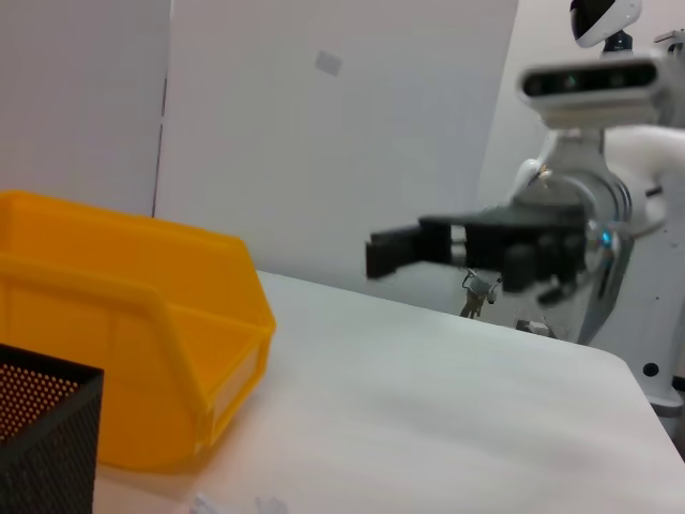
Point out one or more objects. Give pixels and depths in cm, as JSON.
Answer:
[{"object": "trash can", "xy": [140, 343], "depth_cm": 35.8}]

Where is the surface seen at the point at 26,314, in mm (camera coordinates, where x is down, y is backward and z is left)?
(30, -367, 172)

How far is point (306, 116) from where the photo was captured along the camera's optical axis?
2.659 feet

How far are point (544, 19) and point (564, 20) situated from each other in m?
0.072

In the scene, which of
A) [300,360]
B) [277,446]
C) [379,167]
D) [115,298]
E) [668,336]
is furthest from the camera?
[668,336]

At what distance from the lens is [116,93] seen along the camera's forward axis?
2.389ft

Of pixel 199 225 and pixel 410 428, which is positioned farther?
pixel 199 225

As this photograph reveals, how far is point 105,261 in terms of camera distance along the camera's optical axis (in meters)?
0.492

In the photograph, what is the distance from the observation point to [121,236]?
0.486 meters

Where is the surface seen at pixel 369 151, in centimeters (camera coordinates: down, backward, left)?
(-13.4, -80.8, -4.2)

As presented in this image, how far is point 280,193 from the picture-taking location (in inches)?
33.09

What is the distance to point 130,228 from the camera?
48.4 cm

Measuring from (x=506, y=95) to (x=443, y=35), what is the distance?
1.887m

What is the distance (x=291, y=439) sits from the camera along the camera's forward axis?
0.456m

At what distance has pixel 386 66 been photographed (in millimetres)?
780

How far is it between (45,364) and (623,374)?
59.9 cm

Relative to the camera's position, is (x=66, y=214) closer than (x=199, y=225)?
Yes

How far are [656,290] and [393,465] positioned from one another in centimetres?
175.0
